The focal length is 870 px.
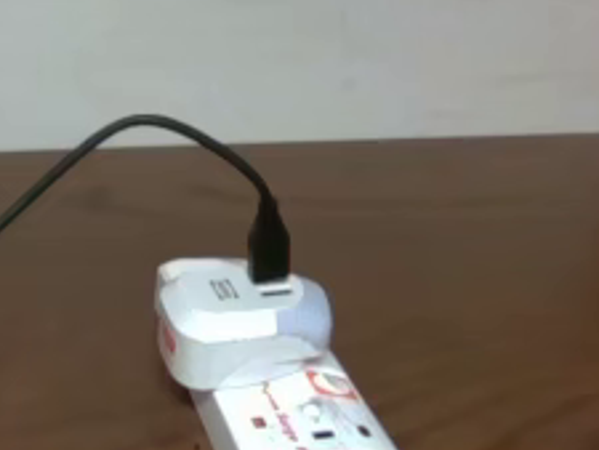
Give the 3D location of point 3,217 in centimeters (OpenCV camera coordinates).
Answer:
(-17.2, -0.5, 48.5)

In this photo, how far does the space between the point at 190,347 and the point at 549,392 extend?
0.181 meters

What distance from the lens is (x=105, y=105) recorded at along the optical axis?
0.602m

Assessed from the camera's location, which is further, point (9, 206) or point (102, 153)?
point (102, 153)

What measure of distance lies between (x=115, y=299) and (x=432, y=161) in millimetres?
309

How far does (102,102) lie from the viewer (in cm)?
60.2

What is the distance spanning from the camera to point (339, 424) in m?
0.337

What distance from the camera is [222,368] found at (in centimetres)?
34.4

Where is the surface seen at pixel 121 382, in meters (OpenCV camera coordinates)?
(-0.081, 0.071, 0.382)

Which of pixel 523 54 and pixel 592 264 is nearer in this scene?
pixel 592 264

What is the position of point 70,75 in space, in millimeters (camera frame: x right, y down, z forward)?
(-158, -103, 584)

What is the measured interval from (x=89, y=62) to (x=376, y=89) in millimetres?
218

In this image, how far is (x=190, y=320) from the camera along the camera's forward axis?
340 mm

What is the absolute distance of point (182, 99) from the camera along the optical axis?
0.623m

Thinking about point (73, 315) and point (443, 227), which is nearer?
point (73, 315)

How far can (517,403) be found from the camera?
416 mm

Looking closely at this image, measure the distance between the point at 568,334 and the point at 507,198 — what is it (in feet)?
0.542

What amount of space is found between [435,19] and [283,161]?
0.150 metres

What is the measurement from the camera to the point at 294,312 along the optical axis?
1.157 feet

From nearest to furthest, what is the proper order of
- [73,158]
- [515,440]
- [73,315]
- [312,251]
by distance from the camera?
[515,440] → [73,315] → [312,251] → [73,158]

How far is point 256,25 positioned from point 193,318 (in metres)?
0.328

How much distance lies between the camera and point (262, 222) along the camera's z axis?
357 millimetres

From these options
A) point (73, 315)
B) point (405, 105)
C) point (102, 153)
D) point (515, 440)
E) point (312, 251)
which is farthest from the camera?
point (405, 105)
